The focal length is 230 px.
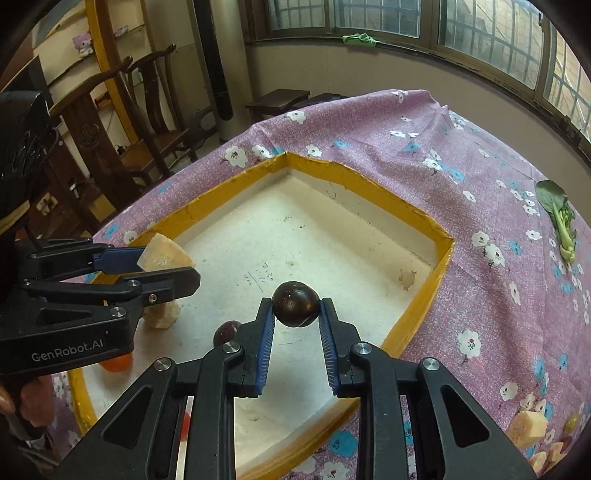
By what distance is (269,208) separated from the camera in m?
0.219

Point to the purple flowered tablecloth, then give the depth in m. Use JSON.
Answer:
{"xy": [480, 295], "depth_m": 0.145}

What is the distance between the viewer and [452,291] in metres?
0.154

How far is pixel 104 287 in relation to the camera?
0.244 ft

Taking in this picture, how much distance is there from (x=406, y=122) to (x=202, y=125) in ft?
6.255

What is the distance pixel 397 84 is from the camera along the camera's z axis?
0.874 meters

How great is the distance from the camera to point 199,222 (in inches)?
7.88

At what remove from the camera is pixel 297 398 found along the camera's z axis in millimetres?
123

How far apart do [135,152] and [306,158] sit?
4.238ft

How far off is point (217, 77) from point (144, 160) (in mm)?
891

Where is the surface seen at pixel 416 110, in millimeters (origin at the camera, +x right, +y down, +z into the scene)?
(256, -284, 360)

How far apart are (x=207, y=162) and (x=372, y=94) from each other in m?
0.292

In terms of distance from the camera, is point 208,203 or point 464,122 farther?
point 464,122

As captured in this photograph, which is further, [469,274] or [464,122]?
[464,122]

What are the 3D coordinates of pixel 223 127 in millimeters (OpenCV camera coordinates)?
(-582, -993, 1639)

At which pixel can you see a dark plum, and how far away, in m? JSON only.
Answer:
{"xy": [296, 303], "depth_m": 0.108}

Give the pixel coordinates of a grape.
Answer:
(571, 422)

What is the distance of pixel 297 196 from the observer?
22.6 centimetres

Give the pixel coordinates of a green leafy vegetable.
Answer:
(560, 213)

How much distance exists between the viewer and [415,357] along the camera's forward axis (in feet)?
0.427
